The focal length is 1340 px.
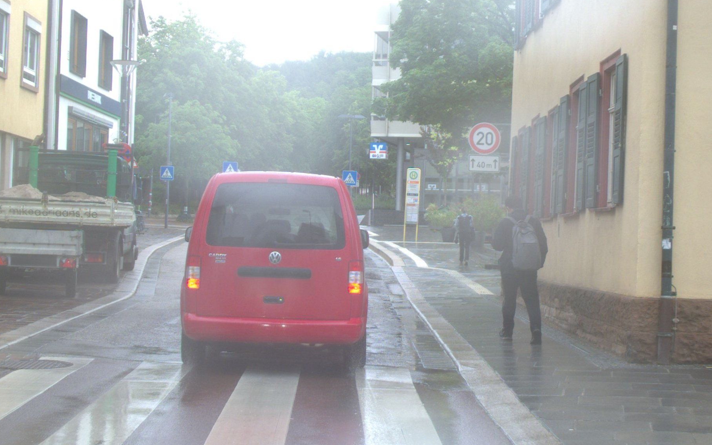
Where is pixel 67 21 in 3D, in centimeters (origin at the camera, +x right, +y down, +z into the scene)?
(-805, -556, 3731)

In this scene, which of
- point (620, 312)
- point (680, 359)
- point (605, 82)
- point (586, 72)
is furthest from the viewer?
point (586, 72)

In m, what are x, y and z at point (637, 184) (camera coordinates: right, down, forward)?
(2.85, -0.38, 13.54)

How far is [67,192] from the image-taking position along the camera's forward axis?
25.2 m

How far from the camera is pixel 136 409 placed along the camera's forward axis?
9719 mm

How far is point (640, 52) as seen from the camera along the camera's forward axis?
45.1ft

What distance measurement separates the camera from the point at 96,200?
23851mm

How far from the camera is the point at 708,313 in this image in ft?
42.1

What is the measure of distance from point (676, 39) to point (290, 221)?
13.9 feet

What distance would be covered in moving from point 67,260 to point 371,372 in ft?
26.9

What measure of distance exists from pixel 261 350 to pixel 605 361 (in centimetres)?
355

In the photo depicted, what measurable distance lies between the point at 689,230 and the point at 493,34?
17.3 m

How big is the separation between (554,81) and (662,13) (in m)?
7.58

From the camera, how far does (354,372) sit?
38.7 ft

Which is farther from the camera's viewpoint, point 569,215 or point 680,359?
point 569,215

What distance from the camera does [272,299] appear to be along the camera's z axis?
1159cm

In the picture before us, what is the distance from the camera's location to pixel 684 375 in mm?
12782

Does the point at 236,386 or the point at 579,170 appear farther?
the point at 579,170

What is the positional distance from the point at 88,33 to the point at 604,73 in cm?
2742

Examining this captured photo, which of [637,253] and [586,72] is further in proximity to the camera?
[586,72]

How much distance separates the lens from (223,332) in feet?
37.8

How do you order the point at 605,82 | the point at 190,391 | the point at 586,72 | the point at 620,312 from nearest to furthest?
the point at 190,391
the point at 620,312
the point at 605,82
the point at 586,72

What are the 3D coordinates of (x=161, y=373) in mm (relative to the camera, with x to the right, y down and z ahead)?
(-1701, 1317, 11740)
